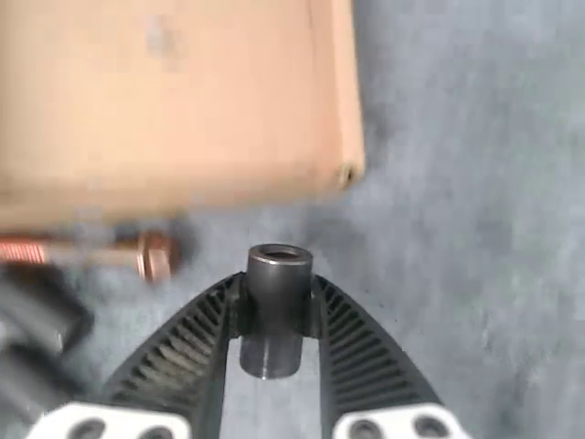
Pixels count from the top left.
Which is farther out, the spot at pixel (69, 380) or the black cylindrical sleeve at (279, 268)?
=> Probably the spot at pixel (69, 380).
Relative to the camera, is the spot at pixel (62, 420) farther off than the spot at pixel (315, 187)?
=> No
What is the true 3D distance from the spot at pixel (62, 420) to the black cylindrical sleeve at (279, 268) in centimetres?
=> Close to 5.7 cm.
